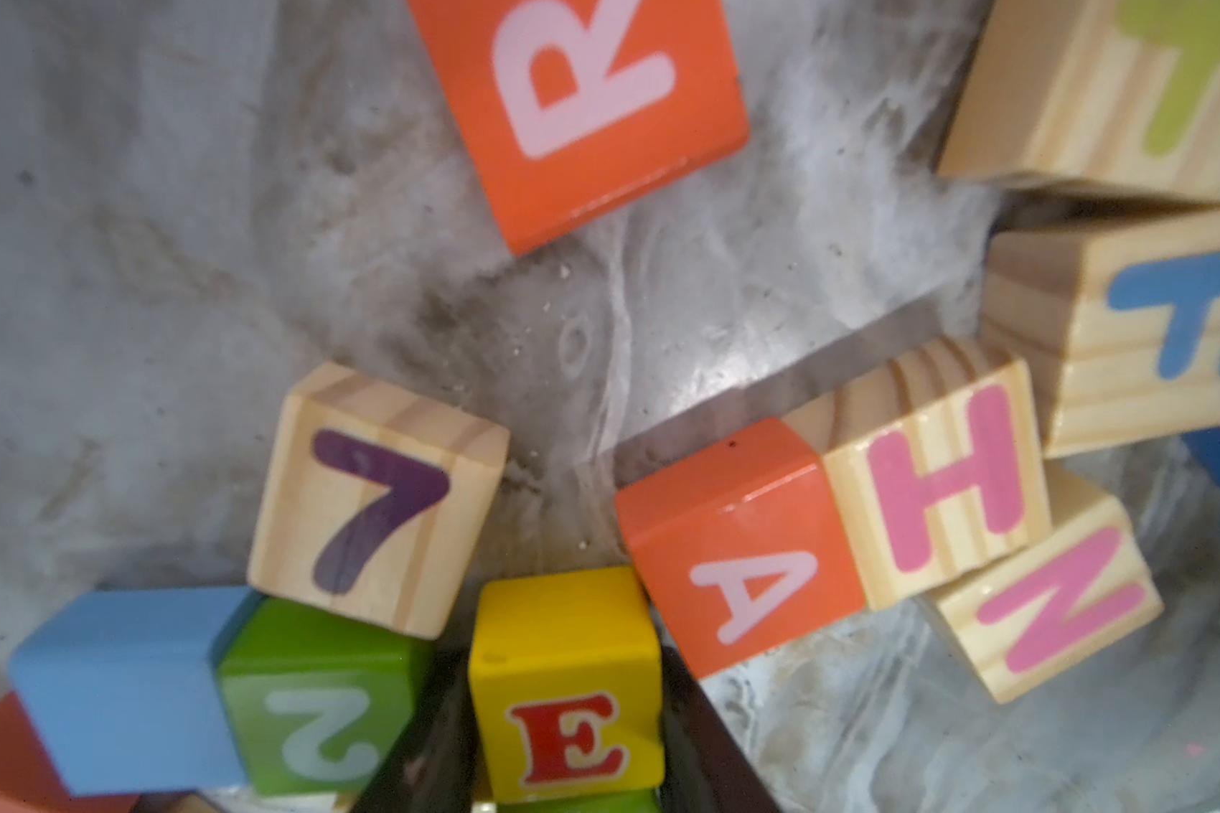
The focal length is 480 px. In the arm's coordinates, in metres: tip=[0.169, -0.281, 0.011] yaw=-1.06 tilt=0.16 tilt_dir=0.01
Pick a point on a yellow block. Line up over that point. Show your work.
Yellow block: at (565, 685)
Spot straight below the gripper: (568, 673)
Gap right in the image ~ -0.002 m
Gap up in the image ~ 0.016 m, ignoring height (the point only appears below the landing spot because of the viewpoint)
Image right, in the arm's axes = (cos(yaw), sin(yaw)) = (cos(-1.06), sin(-1.06)) = (0.489, -0.872)
Image up, in the arm's axes = (-sin(yaw), cos(yaw)) = (0.872, 0.489)
Move = gap right * image right + gap up * image up = -0.002 * (0.489, -0.872) + 0.016 * (0.872, 0.489) = (0.013, 0.010) m
New position = tip + move = (0.169, -0.281) + (0.013, 0.010) = (0.182, -0.271) m
Distance to move = sqrt(0.013**2 + 0.010**2) = 0.016 m
Lined up before the move (within 0.02 m)? 0.016 < 0.02, so yes
